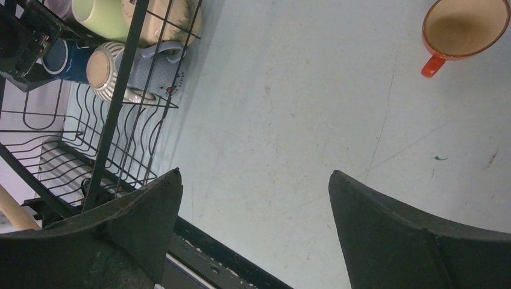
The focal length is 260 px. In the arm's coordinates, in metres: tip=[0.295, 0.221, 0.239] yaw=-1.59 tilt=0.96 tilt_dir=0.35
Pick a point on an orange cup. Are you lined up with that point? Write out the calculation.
Orange cup: pixel (465, 23)
Going straight down, the gripper lands at: (333, 153)
Error right in the picture ≈ 0.138 m
Error up in the picture ≈ 0.140 m
Picture right, in the arm's axes = (cos(yaw), sin(yaw)) = (cos(-1.59), sin(-1.59)) = (-0.019, -1.000)
Picture up, in the arm's axes = (-sin(yaw), cos(yaw)) = (1.000, -0.019)
Move = error right × picture right + error up × picture up = 0.138 × (-0.019, -1.000) + 0.140 × (1.000, -0.019) = (0.137, -0.141) m
Target = tip + move = (0.295, 0.221) + (0.137, -0.141) = (0.432, 0.080) m
Distance to move = √(0.137² + (-0.141)²) = 0.197 m
Lined up (within 0.02 m)? 0.197 ≥ 0.02, so no
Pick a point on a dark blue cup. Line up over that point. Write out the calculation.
Dark blue cup: pixel (66, 58)
Going straight down, the gripper lands at: (333, 153)
Error right in the picture ≈ -0.400 m
Error up in the picture ≈ 0.150 m
Picture right, in the arm's axes = (cos(yaw), sin(yaw)) = (cos(-1.59), sin(-1.59)) = (-0.019, -1.000)
Picture up, in the arm's axes = (-sin(yaw), cos(yaw)) = (1.000, -0.019)
Move = error right × picture right + error up × picture up = -0.400 × (-0.019, -1.000) + 0.150 × (1.000, -0.019) = (0.158, 0.397) m
Target = tip + move = (0.295, 0.221) + (0.158, 0.397) = (0.453, 0.618) m
Distance to move = √(0.158² + 0.397²) = 0.427 m
Already lined up (within 0.02 m)? 0.427 ≥ 0.02, so no
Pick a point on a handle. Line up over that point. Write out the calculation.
Handle: pixel (433, 65)
Going straight down, the gripper lands at: (333, 153)
Error right in the picture ≈ 0.108 m
Error up in the picture ≈ 0.094 m
Picture right, in the arm's axes = (cos(yaw), sin(yaw)) = (cos(-1.59), sin(-1.59)) = (-0.019, -1.000)
Picture up, in the arm's axes = (-sin(yaw), cos(yaw)) = (1.000, -0.019)
Move = error right × picture right + error up × picture up = 0.108 × (-0.019, -1.000) + 0.094 × (1.000, -0.019) = (0.092, -0.110) m
Target = tip + move = (0.295, 0.221) + (0.092, -0.110) = (0.387, 0.111) m
Distance to move = √(0.092² + (-0.110)²) = 0.143 m
Already lined up (within 0.02 m)? 0.143 ≥ 0.02, so no
